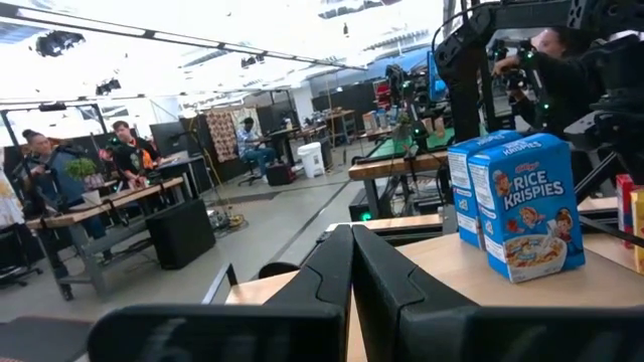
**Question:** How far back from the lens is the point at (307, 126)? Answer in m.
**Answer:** About 5.898 m.

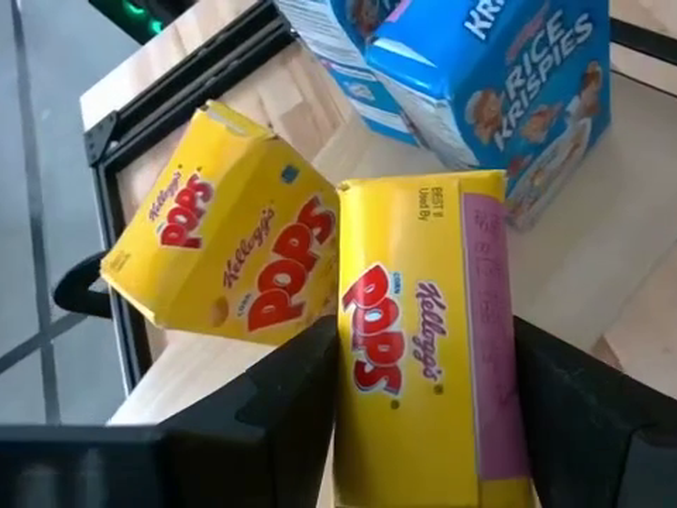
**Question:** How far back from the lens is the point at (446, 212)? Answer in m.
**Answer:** About 0.092 m.

